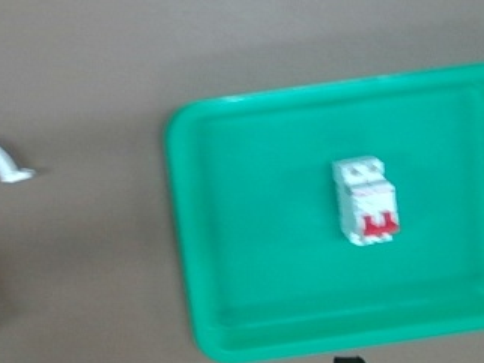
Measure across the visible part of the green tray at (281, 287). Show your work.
Actual size ≈ 26.3 cm
Edge pixels: (337, 83), (373, 344)
Size in the image = √((373 - 337)² + (344 - 83)²) = 263 px
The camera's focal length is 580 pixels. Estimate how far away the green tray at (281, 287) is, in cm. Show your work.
Depth = focal length · actual size / size in the image = 580 · 26.3 / 263 = 58.0 cm
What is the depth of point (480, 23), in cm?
54.6
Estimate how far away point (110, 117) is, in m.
0.554
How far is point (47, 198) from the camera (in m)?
0.567
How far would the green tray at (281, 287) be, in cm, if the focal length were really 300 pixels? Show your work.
Depth = focal length · actual size / size in the image = 300 · 26.3 / 263 = 30.0 cm
